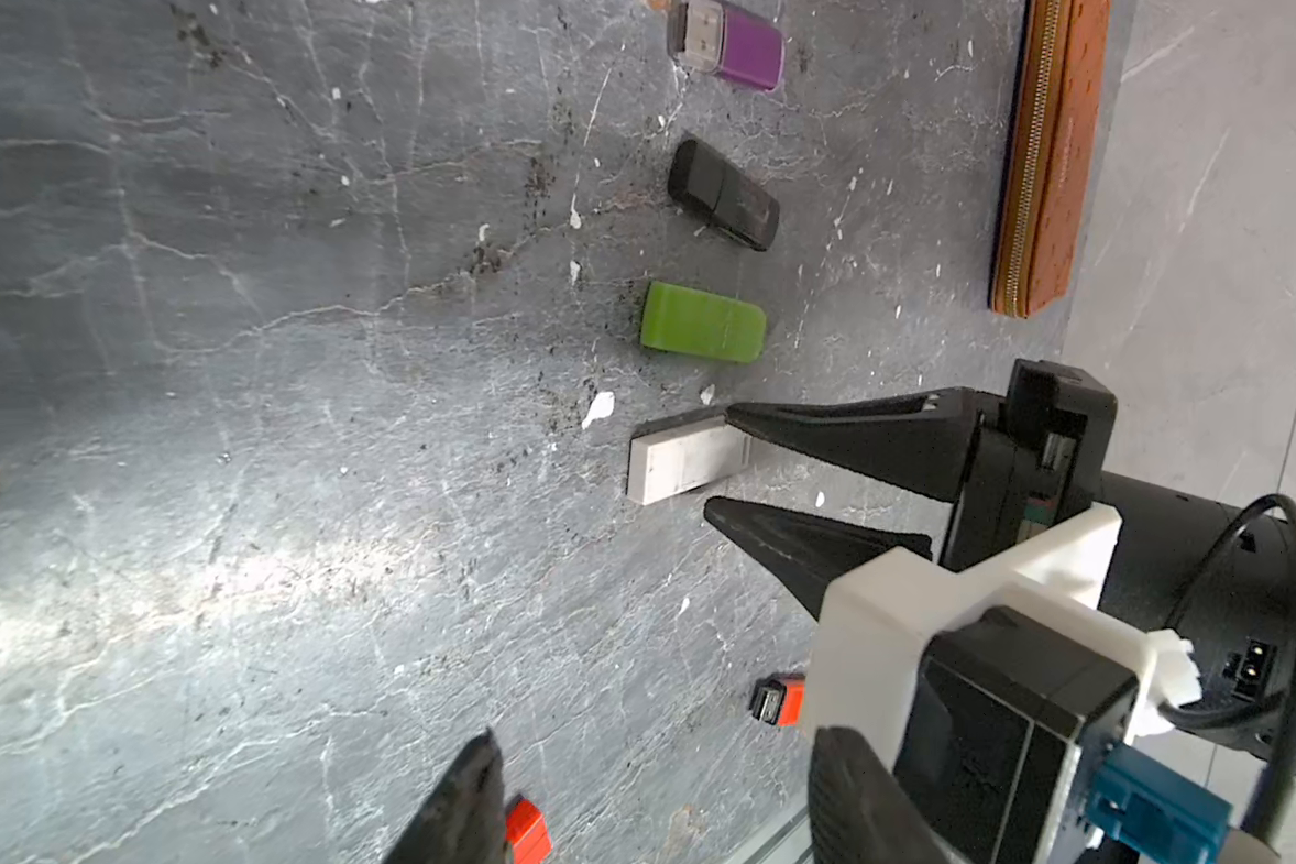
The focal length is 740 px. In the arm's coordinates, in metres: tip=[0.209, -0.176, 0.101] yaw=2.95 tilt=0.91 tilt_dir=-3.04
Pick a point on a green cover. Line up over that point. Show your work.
Green cover: pixel (699, 323)
Going straight down, the gripper lands at: (321, 561)
Gap right in the image ≈ 0.114 m
Gap up in the image ≈ 0.031 m
Image right, in the arm's axes = (cos(yaw), sin(yaw)) = (cos(2.95), sin(2.95)) = (-0.982, 0.190)
Image up, in the arm's axes = (-sin(yaw), cos(yaw)) = (-0.190, -0.982)
Move = gap right × image right + gap up × image up = 0.114 × (-0.982, 0.190) + 0.031 × (-0.190, -0.982) = (-0.118, -0.009) m
New position = tip + move = (0.209, -0.176) + (-0.118, -0.009) = (0.091, -0.185) m
Distance to move = √((-0.118)² + (-0.009)²) = 0.118 m
Lined up before moving (within 0.02 m)? 0.118 ≥ 0.02, so no
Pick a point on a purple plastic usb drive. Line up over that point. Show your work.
Purple plastic usb drive: pixel (727, 43)
Going straight down, the gripper lands at: (321, 561)
Gap right in the image ≈ 0.121 m
Gap up in the image ≈ 0.104 m
Image right, in the arm's axes = (cos(yaw), sin(yaw)) = (cos(2.95), sin(2.95)) = (-0.982, 0.190)
Image up, in the arm's axes = (-sin(yaw), cos(yaw)) = (-0.190, -0.982)
Move = gap right × image right + gap up × image up = 0.121 × (-0.982, 0.190) + 0.104 × (-0.190, -0.982) = (-0.139, -0.079) m
New position = tip + move = (0.209, -0.176) + (-0.139, -0.079) = (0.070, -0.255) m
Distance to move = √((-0.139)² + (-0.079)²) = 0.160 m
Lined up before moving (within 0.02 m)? 0.160 ≥ 0.02, so no
